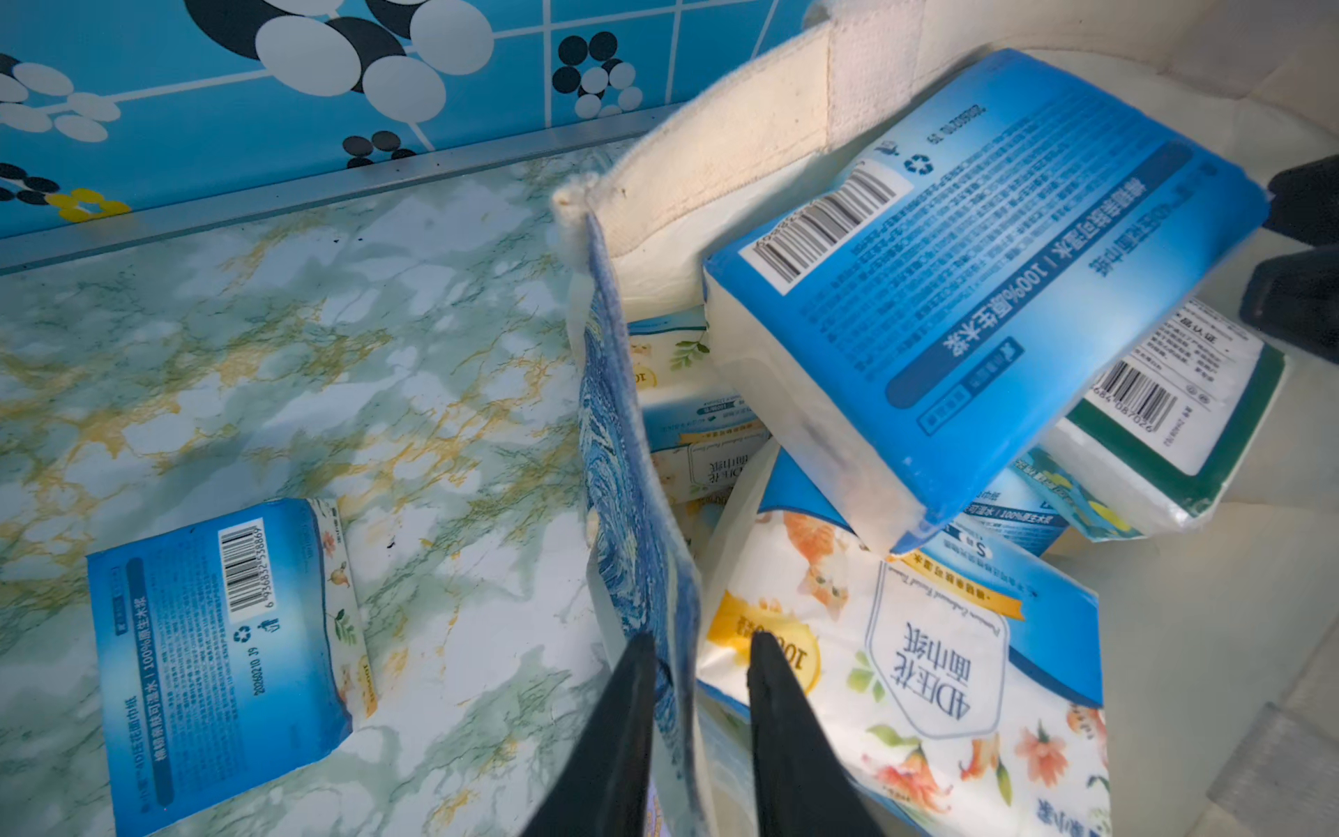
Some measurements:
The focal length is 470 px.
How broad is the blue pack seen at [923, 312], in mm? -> About 83 millimetres.
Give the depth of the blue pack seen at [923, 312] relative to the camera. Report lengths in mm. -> About 120 millimetres.
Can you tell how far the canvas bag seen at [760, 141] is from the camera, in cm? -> About 12.4 centimetres.
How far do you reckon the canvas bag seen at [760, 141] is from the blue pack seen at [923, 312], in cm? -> About 6.0 centimetres.
